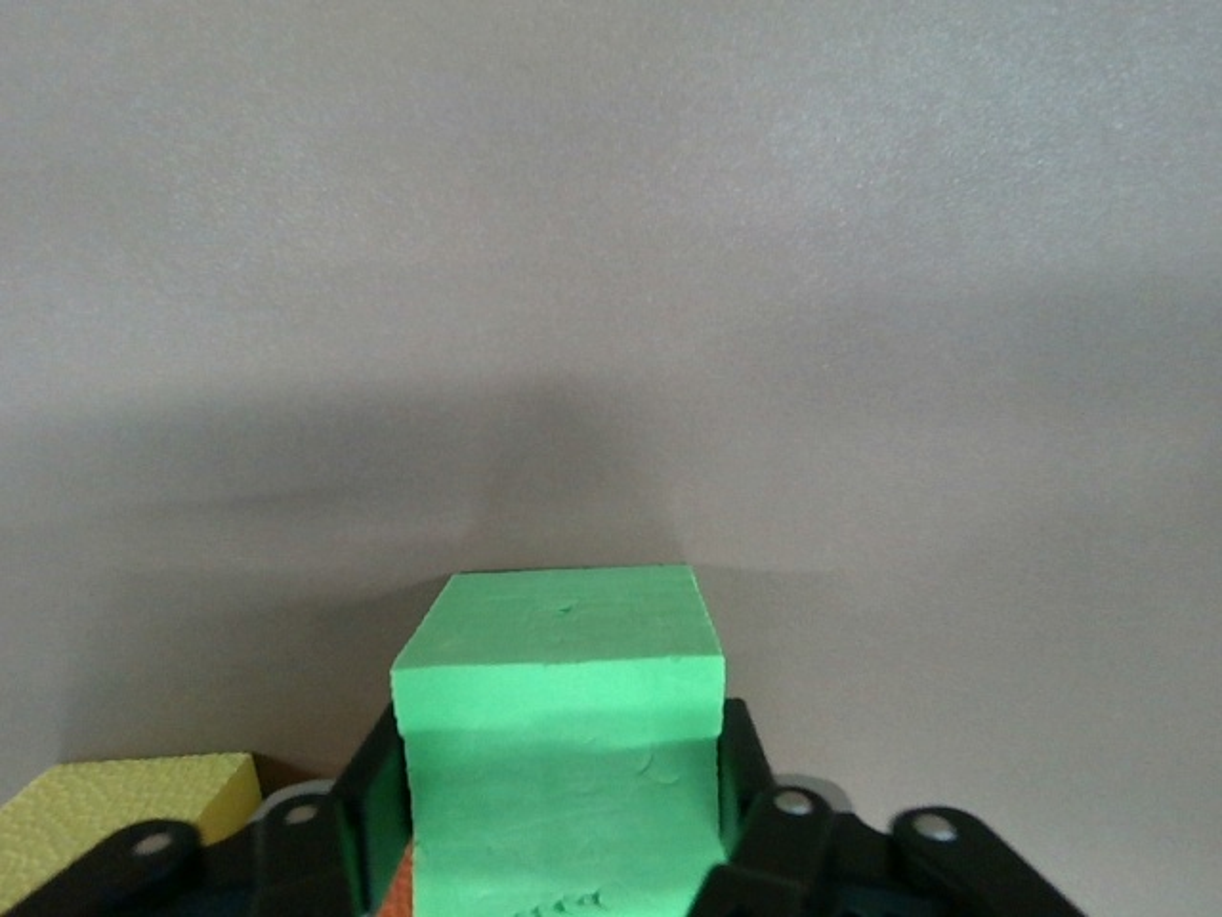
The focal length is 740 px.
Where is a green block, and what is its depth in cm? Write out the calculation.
Location: (558, 692)
Opposite edges: (405, 741), (715, 741)
Size in pixels = 715 - 405 = 310 px
Actual size ≈ 5.7 cm
Distance from the camera = focal length * actual size / size in pixels = 740 * 5.7 / 310 = 13.6 cm
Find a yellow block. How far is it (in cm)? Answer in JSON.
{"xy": [79, 803], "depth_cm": 19.5}
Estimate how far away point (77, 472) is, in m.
0.190
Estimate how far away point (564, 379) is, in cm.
17.8
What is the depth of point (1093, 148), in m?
0.163
